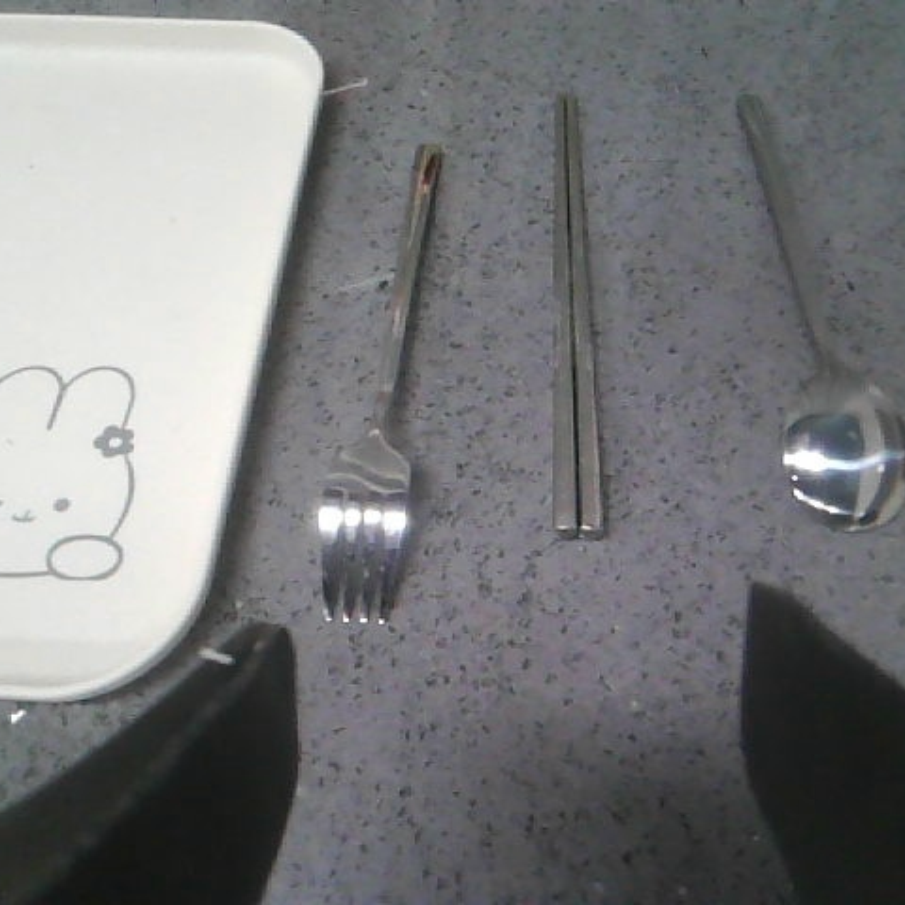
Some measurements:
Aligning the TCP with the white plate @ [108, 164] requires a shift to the left.
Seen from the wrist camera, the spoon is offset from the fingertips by 9.7 cm to the right.
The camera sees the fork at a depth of 27.0 cm.
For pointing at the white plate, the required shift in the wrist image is up.
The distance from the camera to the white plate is 34.2 cm.
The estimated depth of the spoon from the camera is 27.8 cm.
